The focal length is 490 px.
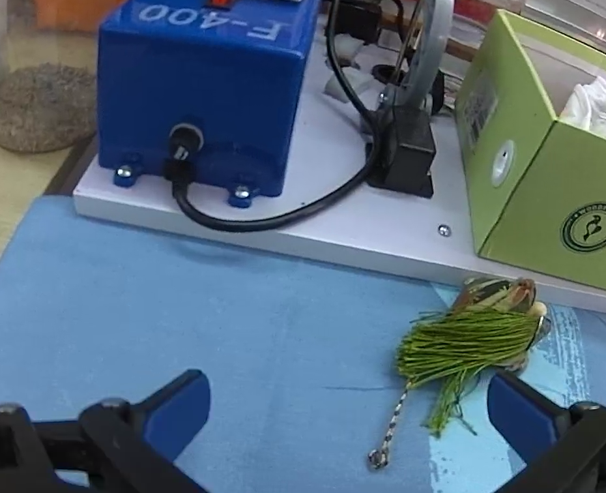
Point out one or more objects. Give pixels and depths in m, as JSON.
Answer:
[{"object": "blue machine", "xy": [209, 87], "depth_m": 0.205}, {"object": "green tassel charm", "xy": [460, 348], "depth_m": 0.201}, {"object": "jar", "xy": [20, 2], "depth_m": 0.202}, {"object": "white board", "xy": [339, 231], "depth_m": 0.242}]

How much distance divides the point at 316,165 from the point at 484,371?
14.3 cm

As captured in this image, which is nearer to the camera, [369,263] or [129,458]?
[129,458]

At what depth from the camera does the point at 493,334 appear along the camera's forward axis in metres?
0.20

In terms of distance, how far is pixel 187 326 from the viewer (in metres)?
0.21

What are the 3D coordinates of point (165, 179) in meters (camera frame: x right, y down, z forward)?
(-0.071, -0.034, 0.240)

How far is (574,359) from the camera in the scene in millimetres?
230

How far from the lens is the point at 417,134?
0.26m

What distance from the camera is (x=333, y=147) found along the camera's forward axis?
11.26 inches

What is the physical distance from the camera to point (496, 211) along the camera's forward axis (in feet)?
0.75

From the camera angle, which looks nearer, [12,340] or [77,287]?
[12,340]

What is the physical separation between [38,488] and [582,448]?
3.61 inches

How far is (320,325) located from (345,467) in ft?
0.22

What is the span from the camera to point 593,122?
0.28m

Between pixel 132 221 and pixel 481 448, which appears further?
pixel 132 221

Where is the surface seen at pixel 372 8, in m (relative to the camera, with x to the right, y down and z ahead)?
(0.056, -0.208, 0.386)

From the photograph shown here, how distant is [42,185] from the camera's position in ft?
0.84

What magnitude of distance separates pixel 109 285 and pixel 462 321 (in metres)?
0.16
